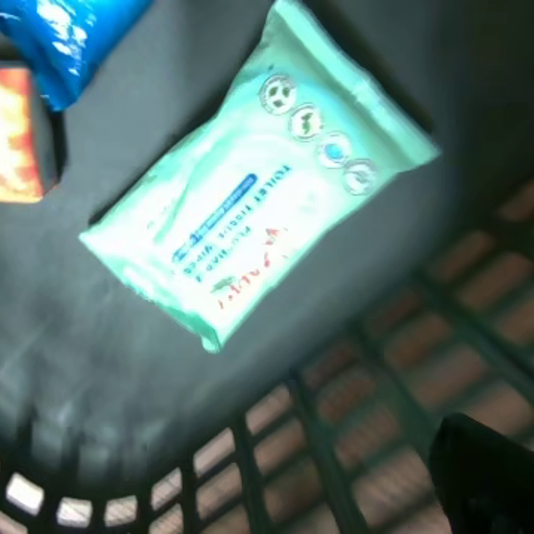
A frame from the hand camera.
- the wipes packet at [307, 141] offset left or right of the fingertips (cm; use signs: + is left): -5
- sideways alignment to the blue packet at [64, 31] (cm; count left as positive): 5
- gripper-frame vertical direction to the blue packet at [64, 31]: up
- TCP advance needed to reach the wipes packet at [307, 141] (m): 0.13
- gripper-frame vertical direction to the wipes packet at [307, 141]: up
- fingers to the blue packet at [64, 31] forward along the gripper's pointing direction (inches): 5
